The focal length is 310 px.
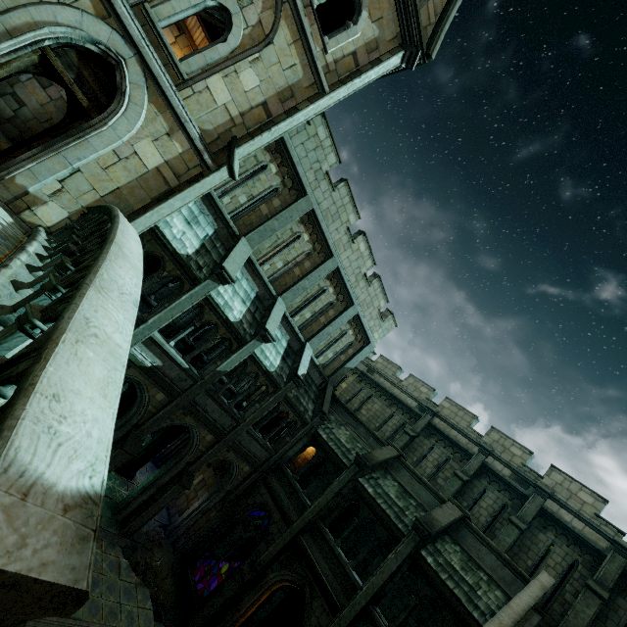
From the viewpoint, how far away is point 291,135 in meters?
12.2

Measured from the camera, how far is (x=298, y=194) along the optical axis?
13406mm

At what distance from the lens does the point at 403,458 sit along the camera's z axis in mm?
15383

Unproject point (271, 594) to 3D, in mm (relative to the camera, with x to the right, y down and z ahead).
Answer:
(-2112, 14234, 15898)

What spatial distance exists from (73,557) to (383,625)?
13.8 meters

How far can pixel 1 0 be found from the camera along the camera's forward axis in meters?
6.01

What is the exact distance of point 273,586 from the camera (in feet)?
41.4

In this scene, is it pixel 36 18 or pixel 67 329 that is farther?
pixel 36 18

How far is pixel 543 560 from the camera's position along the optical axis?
1325 centimetres

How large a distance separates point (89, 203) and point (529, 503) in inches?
807

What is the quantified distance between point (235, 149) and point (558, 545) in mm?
19837

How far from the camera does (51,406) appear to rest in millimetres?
1077

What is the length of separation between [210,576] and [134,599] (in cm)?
614

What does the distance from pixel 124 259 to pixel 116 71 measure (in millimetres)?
7478

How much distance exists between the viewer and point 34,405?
1.02m

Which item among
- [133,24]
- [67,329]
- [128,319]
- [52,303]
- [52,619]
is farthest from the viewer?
[52,619]

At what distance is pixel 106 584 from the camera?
10.7 m

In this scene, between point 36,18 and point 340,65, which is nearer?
point 36,18

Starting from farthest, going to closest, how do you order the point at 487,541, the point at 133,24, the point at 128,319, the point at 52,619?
1. the point at 487,541
2. the point at 52,619
3. the point at 133,24
4. the point at 128,319

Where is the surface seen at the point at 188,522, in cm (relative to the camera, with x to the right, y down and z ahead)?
(-597, 1000, 1498)

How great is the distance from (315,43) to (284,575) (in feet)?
62.2

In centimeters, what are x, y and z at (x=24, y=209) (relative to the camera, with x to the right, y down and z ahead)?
(-661, -238, 716)
